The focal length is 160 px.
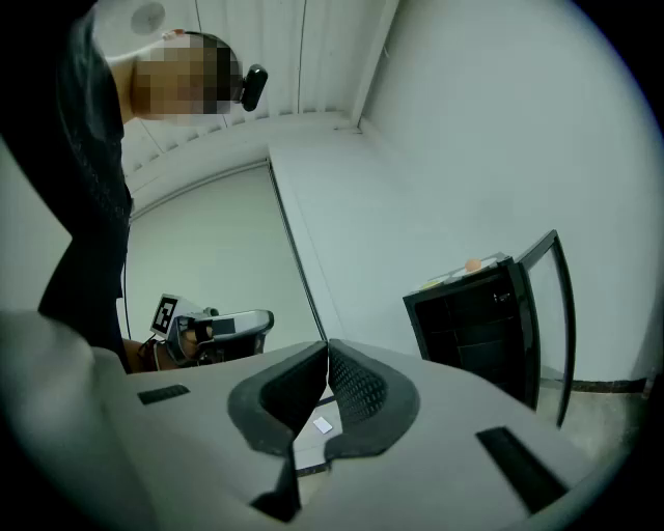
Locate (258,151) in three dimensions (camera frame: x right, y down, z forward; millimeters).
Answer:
(-708, -1070, 1235)

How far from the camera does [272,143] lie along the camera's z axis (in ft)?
3.903

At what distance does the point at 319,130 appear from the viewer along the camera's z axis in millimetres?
1327

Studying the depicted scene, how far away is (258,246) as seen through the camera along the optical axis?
1085mm

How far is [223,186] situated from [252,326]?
1.548 m

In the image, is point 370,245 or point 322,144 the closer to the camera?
point 370,245

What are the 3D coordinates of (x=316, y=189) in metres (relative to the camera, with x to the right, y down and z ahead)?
(-0.119, -0.561, 1.116)

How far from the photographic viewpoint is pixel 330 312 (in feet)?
2.907

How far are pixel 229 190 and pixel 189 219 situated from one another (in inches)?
17.37

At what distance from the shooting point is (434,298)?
472 mm

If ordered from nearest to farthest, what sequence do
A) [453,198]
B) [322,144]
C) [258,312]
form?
[258,312] < [453,198] < [322,144]

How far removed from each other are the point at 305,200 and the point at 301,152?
54.3 cm

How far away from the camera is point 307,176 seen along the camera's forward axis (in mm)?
1137

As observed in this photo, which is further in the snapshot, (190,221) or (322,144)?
(322,144)

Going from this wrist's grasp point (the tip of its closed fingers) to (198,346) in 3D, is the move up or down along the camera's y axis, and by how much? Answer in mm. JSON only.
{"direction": "down", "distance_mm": 66}

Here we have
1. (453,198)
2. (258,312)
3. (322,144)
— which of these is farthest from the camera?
(322,144)

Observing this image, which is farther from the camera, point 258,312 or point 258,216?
point 258,216

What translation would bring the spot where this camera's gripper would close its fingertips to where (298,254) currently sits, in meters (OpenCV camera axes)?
(-0.217, -0.110, 0.894)

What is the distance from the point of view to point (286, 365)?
0.232ft

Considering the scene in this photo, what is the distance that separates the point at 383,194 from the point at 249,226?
1099mm

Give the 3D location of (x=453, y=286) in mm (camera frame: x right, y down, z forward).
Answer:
(382, 74, 420)

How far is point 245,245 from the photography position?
1.071m

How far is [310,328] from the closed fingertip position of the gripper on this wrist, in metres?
0.975

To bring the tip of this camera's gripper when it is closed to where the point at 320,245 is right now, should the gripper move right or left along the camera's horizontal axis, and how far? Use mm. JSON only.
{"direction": "left", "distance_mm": 75}

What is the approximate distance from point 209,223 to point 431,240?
1812 mm

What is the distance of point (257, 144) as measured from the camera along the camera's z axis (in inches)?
46.23

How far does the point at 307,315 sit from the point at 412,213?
3.764 feet
